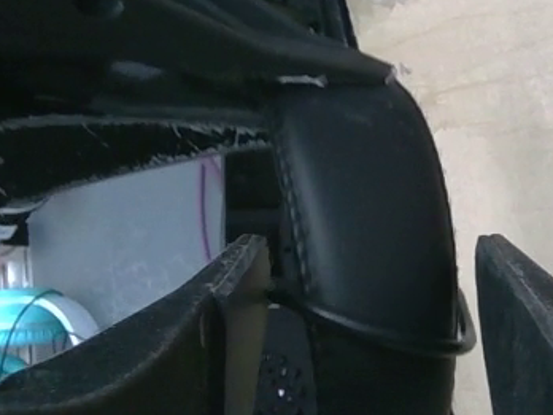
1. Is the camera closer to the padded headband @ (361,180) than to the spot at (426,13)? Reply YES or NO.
YES
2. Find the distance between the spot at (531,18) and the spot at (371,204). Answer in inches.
about 11 inches
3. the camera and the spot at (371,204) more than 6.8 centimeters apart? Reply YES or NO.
YES
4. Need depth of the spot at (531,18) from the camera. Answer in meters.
about 0.38 meters
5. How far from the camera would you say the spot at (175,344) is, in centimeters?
about 9 centimeters
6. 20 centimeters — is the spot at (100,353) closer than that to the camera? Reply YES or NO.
YES
